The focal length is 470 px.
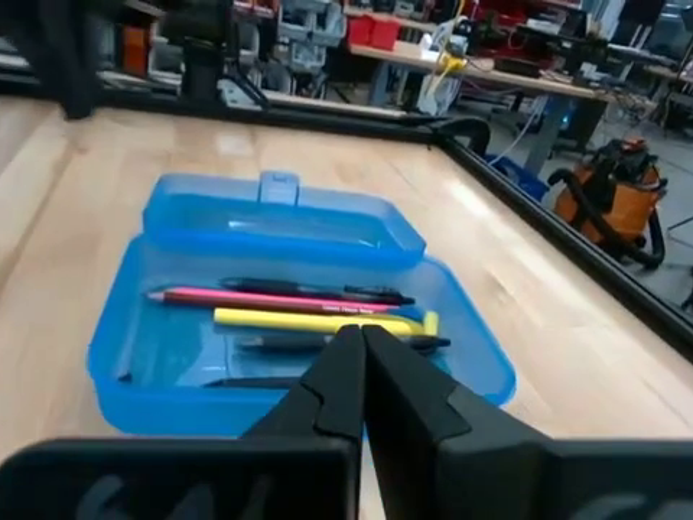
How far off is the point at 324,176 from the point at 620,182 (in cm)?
244.4

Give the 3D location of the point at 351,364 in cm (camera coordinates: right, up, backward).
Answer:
(0.1, -1.8, -8.1)

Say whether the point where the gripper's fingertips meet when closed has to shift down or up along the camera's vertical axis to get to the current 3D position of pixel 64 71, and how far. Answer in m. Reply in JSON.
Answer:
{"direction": "up", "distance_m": 0.128}

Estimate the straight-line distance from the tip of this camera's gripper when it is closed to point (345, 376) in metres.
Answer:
0.033

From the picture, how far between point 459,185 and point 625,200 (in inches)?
90.06

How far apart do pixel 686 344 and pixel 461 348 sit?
0.211 metres

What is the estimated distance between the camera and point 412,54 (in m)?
2.288

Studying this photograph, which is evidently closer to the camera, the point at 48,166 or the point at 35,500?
the point at 35,500

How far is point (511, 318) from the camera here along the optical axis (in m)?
0.373

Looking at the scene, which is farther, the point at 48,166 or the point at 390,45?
the point at 390,45

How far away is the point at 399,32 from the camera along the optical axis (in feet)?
8.158

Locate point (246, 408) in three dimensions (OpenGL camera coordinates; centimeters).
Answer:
(-4.5, -6.6, -20.6)

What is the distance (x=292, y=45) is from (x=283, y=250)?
6.403 feet

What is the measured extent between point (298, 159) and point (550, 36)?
3547 mm

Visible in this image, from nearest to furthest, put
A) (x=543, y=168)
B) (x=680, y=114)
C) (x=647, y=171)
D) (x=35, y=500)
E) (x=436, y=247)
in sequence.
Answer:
(x=35, y=500) < (x=436, y=247) < (x=647, y=171) < (x=543, y=168) < (x=680, y=114)

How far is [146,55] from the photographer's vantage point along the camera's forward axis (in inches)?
79.39

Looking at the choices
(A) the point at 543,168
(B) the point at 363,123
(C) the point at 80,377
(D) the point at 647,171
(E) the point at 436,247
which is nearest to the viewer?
(C) the point at 80,377

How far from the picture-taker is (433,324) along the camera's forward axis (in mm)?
316

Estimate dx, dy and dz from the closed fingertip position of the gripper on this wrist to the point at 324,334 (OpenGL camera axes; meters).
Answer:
(-0.017, -0.028, -0.185)

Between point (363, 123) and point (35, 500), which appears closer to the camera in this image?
point (35, 500)

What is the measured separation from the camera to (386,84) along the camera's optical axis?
260.2 cm

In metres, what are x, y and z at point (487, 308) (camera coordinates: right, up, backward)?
(0.110, -0.038, -0.377)

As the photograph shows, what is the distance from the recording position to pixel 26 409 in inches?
8.15

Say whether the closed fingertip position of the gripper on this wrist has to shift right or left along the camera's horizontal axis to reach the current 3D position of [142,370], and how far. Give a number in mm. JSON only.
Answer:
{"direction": "left", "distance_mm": 112}

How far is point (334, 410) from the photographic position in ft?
0.212

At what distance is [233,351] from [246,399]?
0.219 feet

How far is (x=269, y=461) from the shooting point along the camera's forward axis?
0.034m
